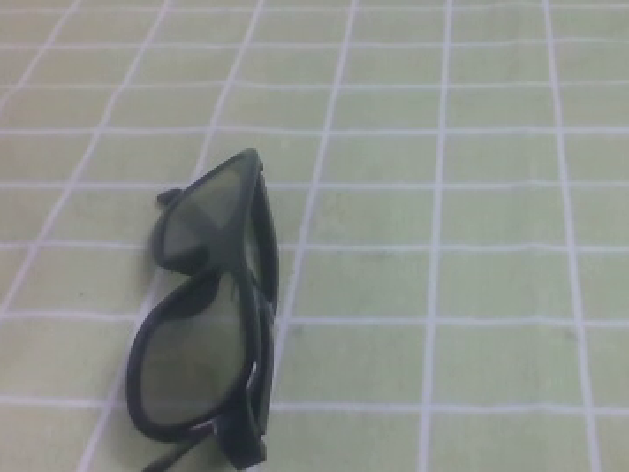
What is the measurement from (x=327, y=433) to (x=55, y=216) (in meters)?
0.165

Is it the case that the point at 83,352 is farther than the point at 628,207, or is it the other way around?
the point at 628,207

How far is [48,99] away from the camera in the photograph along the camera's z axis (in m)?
0.513

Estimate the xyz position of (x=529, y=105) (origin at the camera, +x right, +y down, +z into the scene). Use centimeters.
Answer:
(9.5, -5.8, 47.5)

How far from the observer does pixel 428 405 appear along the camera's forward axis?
326mm

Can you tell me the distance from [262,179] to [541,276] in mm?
109

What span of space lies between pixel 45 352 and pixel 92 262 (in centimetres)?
5.0

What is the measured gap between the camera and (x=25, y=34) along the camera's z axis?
575mm

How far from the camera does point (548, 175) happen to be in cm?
42.6

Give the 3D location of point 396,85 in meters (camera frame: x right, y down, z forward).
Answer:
(0.038, -0.069, 0.499)

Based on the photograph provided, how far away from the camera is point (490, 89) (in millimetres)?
490

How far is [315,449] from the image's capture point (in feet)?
1.035

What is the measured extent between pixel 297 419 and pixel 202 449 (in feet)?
0.098

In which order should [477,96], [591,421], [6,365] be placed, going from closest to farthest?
[591,421] < [6,365] < [477,96]

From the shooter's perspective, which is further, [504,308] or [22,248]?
[22,248]

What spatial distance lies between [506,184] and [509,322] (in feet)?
0.282

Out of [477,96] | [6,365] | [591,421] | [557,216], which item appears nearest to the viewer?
[591,421]

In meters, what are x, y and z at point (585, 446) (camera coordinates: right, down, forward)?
(0.079, 0.062, 0.307)

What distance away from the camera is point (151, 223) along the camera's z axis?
1.380 ft

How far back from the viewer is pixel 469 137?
0.457 meters

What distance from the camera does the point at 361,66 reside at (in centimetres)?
51.8

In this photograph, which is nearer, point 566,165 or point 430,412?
point 430,412

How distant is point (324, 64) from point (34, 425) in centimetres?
25.1
